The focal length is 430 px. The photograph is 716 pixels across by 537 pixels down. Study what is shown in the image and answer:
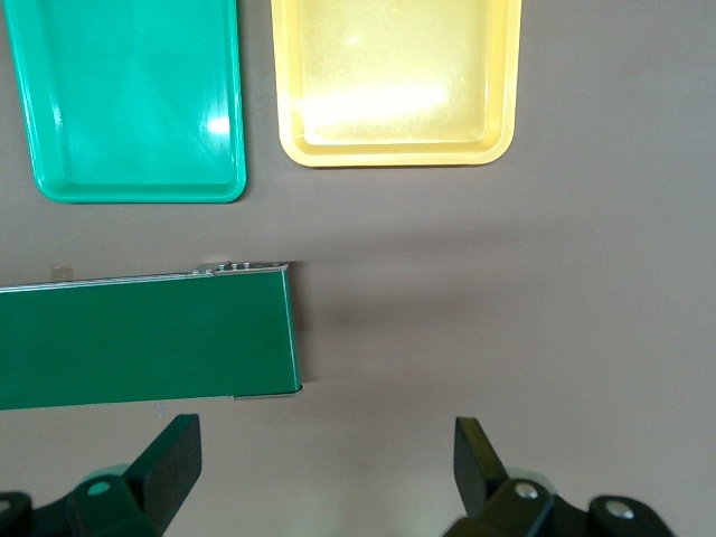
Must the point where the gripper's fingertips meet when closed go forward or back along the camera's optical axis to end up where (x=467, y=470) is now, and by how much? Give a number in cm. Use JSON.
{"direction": "back", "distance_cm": 3.3}

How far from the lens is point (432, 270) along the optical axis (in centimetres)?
55.4

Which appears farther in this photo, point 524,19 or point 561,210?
point 561,210

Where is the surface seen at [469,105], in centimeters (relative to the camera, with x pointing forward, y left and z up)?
(50.5, -12.7, 19.3)

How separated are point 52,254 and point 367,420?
1.552 ft

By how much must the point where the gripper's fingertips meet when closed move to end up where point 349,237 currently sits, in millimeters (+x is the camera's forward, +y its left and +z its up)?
(382, 3, 101)

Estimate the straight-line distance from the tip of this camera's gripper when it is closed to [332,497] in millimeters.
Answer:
548

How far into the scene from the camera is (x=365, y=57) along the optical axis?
1.621 feet

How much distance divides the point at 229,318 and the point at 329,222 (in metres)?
0.166

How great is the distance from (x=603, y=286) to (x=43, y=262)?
0.729m

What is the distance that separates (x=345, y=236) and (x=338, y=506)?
1.329 ft

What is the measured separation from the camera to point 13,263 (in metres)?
0.560

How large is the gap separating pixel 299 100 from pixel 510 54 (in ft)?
0.790

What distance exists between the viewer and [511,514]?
0.096 metres

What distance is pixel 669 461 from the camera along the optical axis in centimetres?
61.4

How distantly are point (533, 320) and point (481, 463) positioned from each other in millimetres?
490

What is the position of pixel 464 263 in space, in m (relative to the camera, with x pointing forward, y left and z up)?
(0.551, -0.132, 0.009)

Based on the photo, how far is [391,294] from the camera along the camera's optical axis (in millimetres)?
563

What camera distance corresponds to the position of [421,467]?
623 mm

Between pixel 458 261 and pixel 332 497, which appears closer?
pixel 458 261

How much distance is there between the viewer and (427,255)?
21.64 inches

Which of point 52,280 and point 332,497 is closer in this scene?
point 52,280

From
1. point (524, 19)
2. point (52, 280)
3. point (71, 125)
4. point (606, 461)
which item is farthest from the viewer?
point (606, 461)

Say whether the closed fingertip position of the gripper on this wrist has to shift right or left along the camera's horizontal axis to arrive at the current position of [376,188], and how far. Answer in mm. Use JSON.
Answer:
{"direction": "right", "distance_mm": 30}

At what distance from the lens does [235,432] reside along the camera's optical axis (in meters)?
0.613

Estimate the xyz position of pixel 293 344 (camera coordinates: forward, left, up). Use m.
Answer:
(0.513, 0.079, -0.087)

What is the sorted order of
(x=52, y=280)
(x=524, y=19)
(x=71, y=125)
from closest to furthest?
(x=524, y=19), (x=71, y=125), (x=52, y=280)
